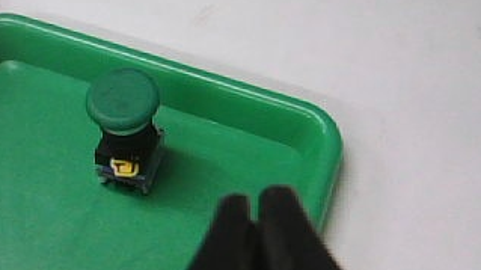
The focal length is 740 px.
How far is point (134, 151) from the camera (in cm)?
40.6
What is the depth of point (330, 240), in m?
0.43
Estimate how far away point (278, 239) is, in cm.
9.5
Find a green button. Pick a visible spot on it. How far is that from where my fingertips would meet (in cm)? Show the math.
Where the fingertips would meet: at (269, 249), depth ≈ 11.7 cm
Green button: at (122, 97), depth ≈ 38.6 cm
Forward = object depth - fingertip depth = 38.6 - 11.7 = 26.9 cm
Right of the fingertips ≈ -6.9 cm
Down from the fingertips ≈ -0.5 cm
Distance = sqrt(forward^2 + right^2 + down^2) = sqrt(26.9^2 + (-6.9)^2 + (-0.5)^2) = 27.8 cm
